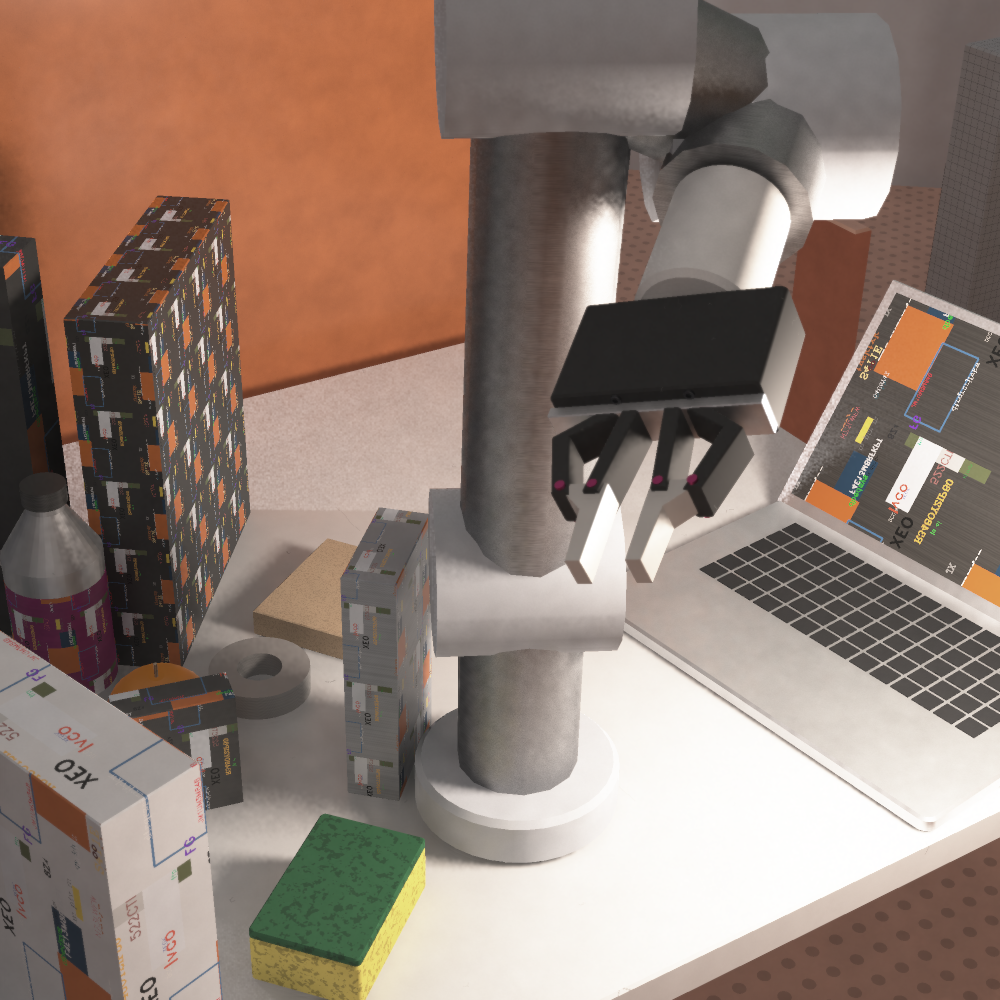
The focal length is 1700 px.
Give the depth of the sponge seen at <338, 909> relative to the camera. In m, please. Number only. 0.975
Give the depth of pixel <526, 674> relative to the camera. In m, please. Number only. 1.019
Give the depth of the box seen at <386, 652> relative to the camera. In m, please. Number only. 1.052
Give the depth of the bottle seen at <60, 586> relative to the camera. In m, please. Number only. 1.122
